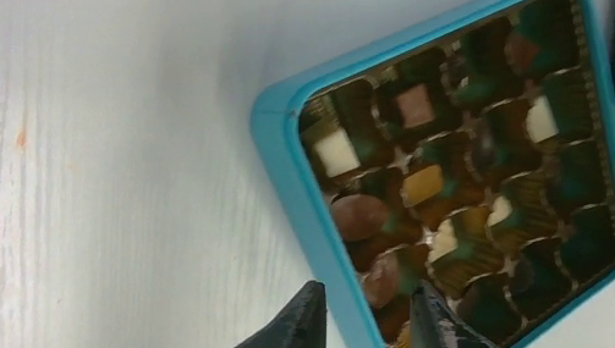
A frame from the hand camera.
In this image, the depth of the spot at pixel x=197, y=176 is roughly 0.263 metres.
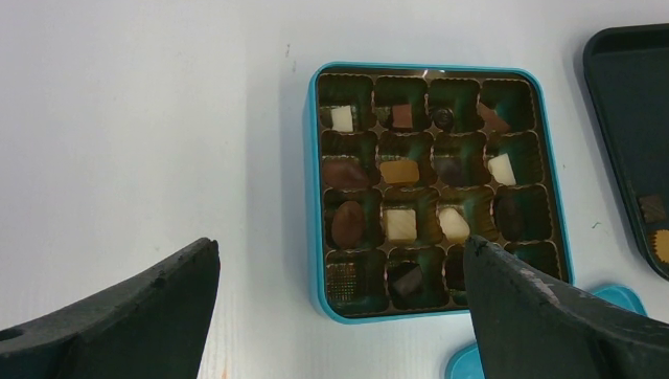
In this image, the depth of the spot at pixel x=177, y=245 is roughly 0.336 metres.
